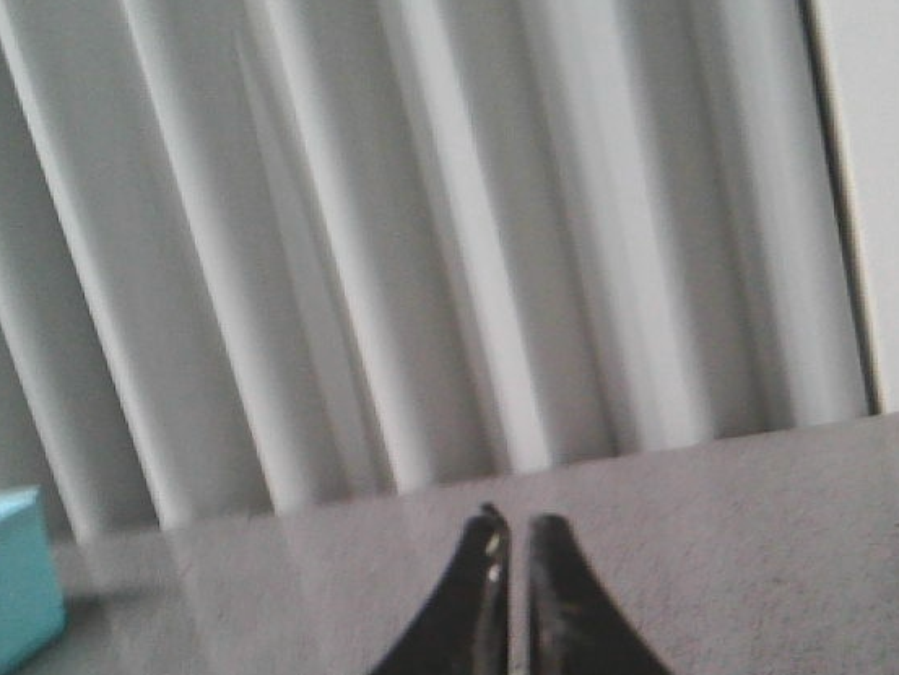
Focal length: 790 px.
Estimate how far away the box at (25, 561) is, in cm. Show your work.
True size: about 12.0 cm
Edges: (25, 488), (25, 661)
Size in pixels = 661 - 488 = 173 px
Depth = focal length * true size / size in pixels = 790 * 12.0 / 173 = 54.8 cm
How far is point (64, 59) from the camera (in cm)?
68.9
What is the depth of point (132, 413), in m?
0.746
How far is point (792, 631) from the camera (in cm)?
38.2
